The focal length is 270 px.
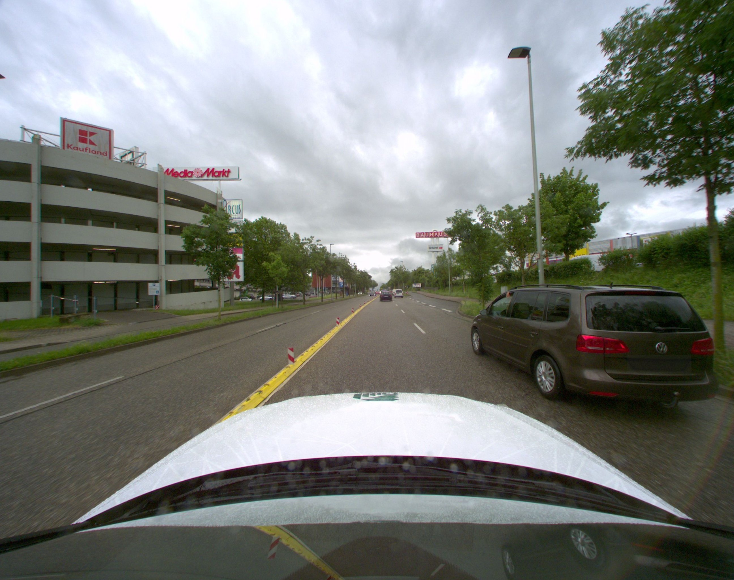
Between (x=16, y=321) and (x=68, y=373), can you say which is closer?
(x=68, y=373)

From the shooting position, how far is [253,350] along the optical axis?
7.64 metres

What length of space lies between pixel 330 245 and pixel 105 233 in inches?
1243

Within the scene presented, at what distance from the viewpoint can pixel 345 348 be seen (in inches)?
290

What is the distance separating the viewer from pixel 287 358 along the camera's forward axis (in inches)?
218

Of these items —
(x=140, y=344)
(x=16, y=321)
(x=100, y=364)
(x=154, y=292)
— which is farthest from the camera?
(x=154, y=292)

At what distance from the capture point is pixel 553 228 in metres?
21.7

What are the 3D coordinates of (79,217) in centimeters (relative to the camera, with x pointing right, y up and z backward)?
(-2558, 612, -2399)

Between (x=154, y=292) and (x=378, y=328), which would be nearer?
(x=378, y=328)

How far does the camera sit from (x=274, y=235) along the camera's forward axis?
40.1m

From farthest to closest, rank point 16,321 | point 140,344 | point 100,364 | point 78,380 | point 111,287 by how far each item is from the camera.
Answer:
point 111,287 > point 16,321 > point 140,344 > point 100,364 > point 78,380

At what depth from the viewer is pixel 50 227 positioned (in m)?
20.8

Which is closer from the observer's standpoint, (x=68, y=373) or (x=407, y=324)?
(x=68, y=373)

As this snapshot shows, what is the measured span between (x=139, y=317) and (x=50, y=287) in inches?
358

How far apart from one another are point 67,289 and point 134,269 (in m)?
9.57

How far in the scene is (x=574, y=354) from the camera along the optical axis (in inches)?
130

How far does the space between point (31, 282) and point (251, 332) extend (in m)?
21.9

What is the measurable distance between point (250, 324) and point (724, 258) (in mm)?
23075

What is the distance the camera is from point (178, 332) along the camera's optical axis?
38.5 feet

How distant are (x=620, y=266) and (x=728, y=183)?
17239mm

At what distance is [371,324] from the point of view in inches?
487

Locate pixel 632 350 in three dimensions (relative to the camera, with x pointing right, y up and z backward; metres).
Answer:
(2.67, -0.63, -2.82)

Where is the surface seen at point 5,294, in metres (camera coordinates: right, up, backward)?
(-30.26, -0.54, -22.65)
